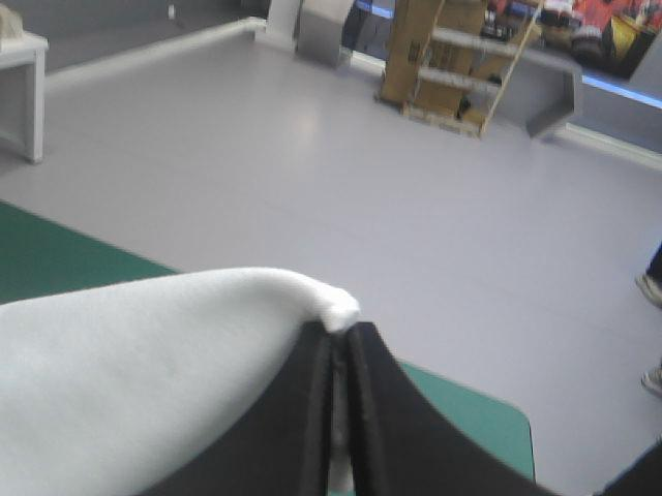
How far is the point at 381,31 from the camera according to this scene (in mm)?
6090

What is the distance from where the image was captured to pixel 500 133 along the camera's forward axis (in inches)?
208.69

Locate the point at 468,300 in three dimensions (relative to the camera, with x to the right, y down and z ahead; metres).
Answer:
(0.686, 0.381, 2.548)

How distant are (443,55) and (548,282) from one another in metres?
2.709

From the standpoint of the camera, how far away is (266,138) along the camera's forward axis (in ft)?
11.775

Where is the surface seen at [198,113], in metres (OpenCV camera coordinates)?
(-0.939, -0.789, 3.647)

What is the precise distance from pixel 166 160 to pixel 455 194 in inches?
77.53

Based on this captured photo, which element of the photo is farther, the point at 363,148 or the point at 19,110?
the point at 363,148

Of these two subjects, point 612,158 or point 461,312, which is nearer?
point 461,312

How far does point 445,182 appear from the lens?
3796mm

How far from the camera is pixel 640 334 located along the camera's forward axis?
8.962ft

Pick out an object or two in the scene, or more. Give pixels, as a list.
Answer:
- T-shirt (133, 373)

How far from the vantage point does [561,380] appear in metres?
2.222

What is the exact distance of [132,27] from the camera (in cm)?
434.9

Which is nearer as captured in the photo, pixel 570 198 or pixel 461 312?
pixel 461 312

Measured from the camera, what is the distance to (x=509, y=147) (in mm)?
5031

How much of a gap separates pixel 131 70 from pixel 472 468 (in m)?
4.358

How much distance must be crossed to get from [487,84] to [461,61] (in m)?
0.326
